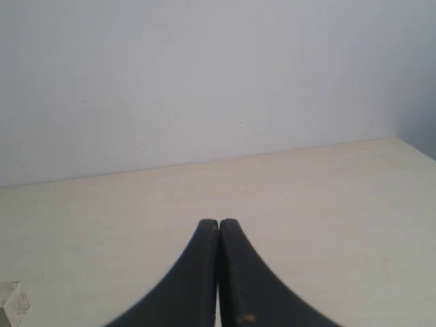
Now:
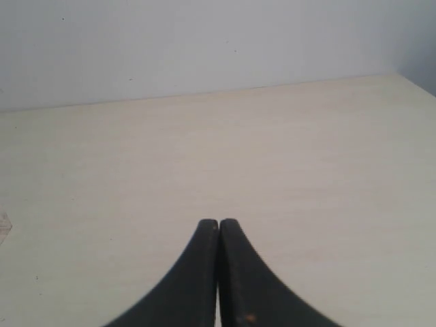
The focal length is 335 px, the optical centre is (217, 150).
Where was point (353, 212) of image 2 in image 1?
[362, 284]
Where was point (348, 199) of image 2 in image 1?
[356, 270]
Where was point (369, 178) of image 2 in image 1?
[376, 247]
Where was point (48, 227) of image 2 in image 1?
[64, 306]
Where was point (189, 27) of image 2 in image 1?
[197, 104]
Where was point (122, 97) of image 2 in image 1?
[135, 167]
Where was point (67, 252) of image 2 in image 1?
out of view
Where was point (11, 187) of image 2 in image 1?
[30, 263]
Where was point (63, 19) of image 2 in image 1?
[83, 101]
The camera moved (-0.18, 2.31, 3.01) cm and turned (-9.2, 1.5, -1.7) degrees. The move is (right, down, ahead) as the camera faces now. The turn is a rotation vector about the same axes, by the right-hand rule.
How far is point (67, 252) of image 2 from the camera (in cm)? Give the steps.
In image 1: out of view, so can't triangulate
Depth ≈ 35.1 cm
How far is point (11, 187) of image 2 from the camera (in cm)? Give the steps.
In image 1: (30, 263)
Lens distortion: small
Corrected for the turn = (30, 263) rotated by (9.2, -1.5, 1.7) degrees = (23, 201)
Shift in y = 201 − 187 = 14 px
Pixels from centre = 201 − 150 = 51 px
Depth = (focal length × move down − pixels from centre × move ahead) / shift = (335 × 2.31 − 51 × 3.01) / 14 = (773.85 − 153.51) / 14 = 620.34 / 14 = 44.3 cm
